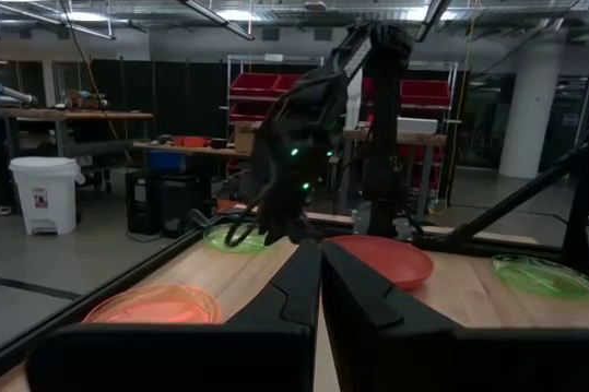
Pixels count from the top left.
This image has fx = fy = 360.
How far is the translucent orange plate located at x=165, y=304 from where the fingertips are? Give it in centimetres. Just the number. 41.0
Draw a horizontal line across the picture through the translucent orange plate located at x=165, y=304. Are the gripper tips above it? yes
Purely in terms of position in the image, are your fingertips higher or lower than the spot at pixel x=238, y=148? lower
